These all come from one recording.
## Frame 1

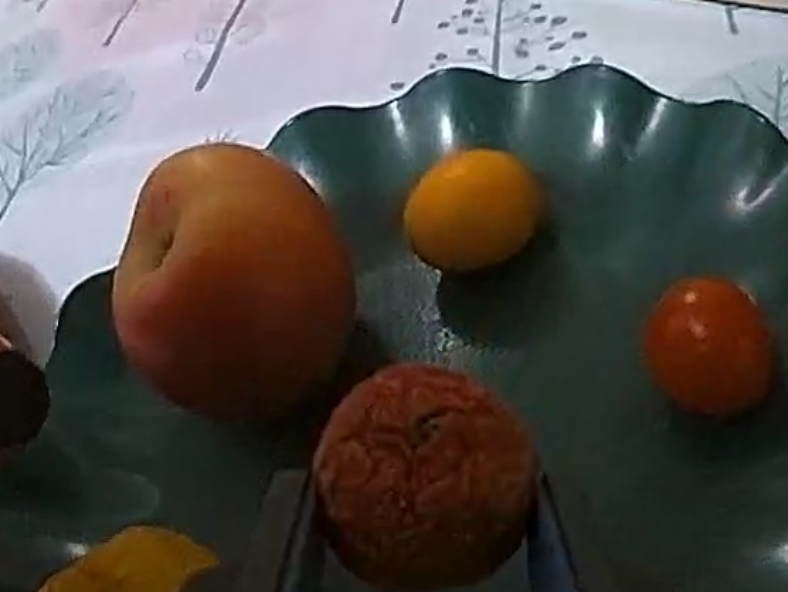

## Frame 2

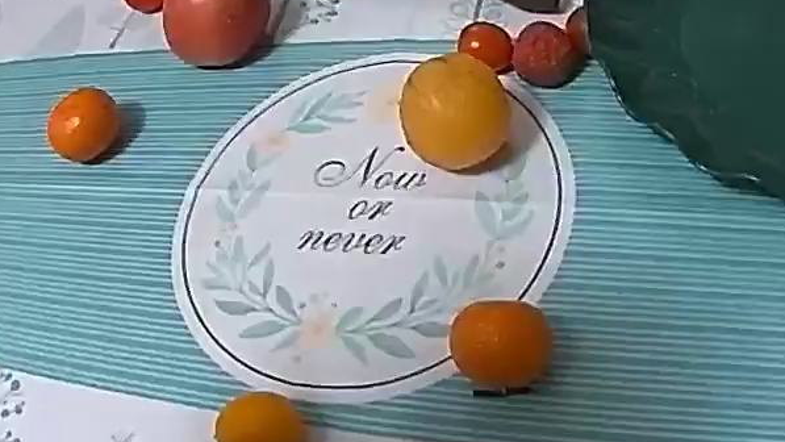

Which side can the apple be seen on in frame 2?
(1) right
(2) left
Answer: (2) left
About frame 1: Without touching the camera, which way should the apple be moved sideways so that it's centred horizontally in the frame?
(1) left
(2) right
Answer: (2) right
